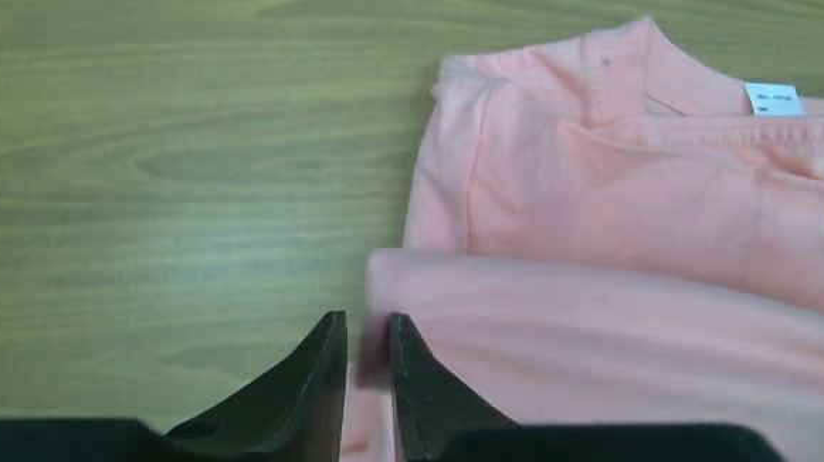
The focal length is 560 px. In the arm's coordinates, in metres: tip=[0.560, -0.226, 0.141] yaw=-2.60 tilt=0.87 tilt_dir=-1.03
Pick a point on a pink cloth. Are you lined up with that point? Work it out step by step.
Pink cloth: pixel (657, 223)
Spot straight below the gripper: (378, 292)
Offset right in the image ≈ 0.126 m
Offset up in the image ≈ 0.031 m
Image right, in the arm's axes = (cos(yaw), sin(yaw)) = (cos(-2.60), sin(-2.60)) = (-0.857, -0.516)
Image up, in the arm's axes = (-sin(yaw), cos(yaw)) = (0.516, -0.857)
Move = offset right × image right + offset up × image up = 0.126 × (-0.857, -0.516) + 0.031 × (0.516, -0.857) = (-0.092, -0.092) m
Target = tip + move = (0.560, -0.226) + (-0.092, -0.092) = (0.468, -0.318) m
Distance to move = √((-0.092)² + (-0.092)²) = 0.130 m
Lined up (within 0.02 m)? 0.130 ≥ 0.02, so no
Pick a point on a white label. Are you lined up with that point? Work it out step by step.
White label: pixel (773, 99)
Spot straight below the gripper: (378, 292)
Offset right in the image ≈ 0.181 m
Offset up in the image ≈ 0.087 m
Image right, in the arm's axes = (cos(yaw), sin(yaw)) = (cos(-2.60), sin(-2.60)) = (-0.857, -0.516)
Image up, in the arm's axes = (-sin(yaw), cos(yaw)) = (0.516, -0.857)
Move = offset right × image right + offset up × image up = 0.181 × (-0.857, -0.516) + 0.087 × (0.516, -0.857) = (-0.110, -0.168) m
Target = tip + move = (0.560, -0.226) + (-0.110, -0.168) = (0.450, -0.394) m
Distance to move = √((-0.110)² + (-0.168)²) = 0.201 m
Lined up (within 0.02 m)? 0.201 ≥ 0.02, so no
